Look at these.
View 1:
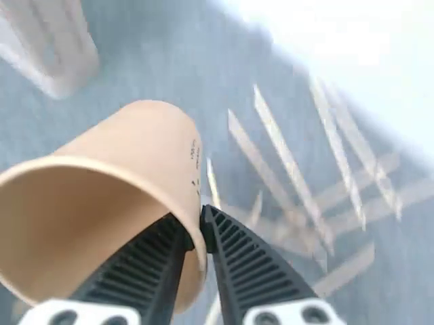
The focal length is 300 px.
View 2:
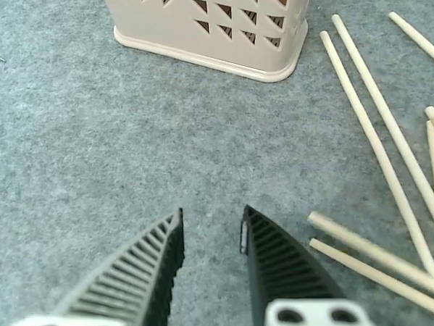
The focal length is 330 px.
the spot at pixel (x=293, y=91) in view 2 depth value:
0.227 metres
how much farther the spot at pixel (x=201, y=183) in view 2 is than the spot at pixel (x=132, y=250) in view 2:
0.104 metres
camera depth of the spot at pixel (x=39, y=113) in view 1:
0.326 metres
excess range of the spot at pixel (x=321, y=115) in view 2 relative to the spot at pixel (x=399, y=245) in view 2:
0.036 metres
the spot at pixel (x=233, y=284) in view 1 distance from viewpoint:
0.087 metres
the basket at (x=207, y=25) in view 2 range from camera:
0.217 metres
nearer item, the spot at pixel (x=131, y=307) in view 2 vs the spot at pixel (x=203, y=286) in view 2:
The spot at pixel (x=131, y=307) in view 2
